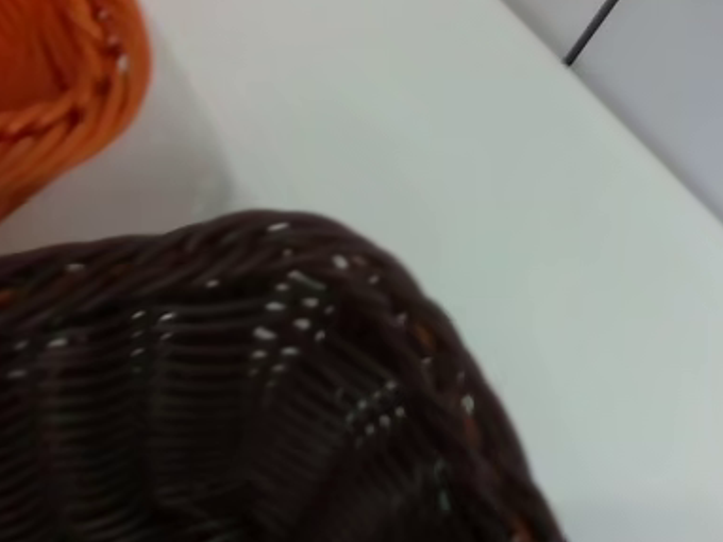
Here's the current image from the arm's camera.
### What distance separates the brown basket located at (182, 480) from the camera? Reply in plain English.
Roughly 29.5 cm from the viewpoint.

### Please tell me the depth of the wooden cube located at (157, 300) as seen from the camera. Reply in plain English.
This photo doesn't show any wooden cube.

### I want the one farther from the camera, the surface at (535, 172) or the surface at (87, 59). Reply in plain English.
The surface at (535, 172) is more distant.

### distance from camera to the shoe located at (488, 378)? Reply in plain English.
This photo doesn't show any shoe.

